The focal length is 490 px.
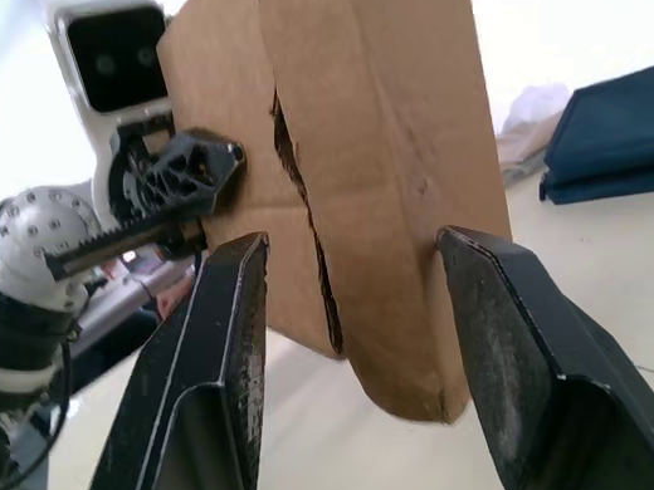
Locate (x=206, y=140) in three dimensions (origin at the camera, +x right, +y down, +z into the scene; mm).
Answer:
(-37, -32, 148)

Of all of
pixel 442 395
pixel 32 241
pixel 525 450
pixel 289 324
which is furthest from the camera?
pixel 32 241

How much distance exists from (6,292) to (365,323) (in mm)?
221

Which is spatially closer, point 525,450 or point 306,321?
point 525,450

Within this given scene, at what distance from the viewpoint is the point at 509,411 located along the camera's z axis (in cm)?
6.9

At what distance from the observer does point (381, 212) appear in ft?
0.32

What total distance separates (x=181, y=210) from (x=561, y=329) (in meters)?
0.13

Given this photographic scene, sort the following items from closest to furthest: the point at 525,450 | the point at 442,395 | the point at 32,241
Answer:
the point at 525,450 → the point at 442,395 → the point at 32,241

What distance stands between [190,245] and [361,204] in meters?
0.11

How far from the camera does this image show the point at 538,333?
0.06m

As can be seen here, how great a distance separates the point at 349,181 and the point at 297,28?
3.2 centimetres

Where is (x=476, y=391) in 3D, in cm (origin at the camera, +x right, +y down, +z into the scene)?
(2.4, 2.4, 8.2)

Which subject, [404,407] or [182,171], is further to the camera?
[182,171]

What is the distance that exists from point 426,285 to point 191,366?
0.05 meters

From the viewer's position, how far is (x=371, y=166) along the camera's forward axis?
0.10 m

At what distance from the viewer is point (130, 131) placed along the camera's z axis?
0.19m

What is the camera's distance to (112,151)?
19.5 cm

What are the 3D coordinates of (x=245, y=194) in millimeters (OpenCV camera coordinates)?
(-23, -15, 140)

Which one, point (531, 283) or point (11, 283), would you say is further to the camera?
point (11, 283)

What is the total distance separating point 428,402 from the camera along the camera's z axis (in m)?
0.10

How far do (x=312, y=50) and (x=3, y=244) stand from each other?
0.711ft

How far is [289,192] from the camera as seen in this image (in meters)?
0.12

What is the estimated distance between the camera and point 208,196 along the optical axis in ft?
0.50
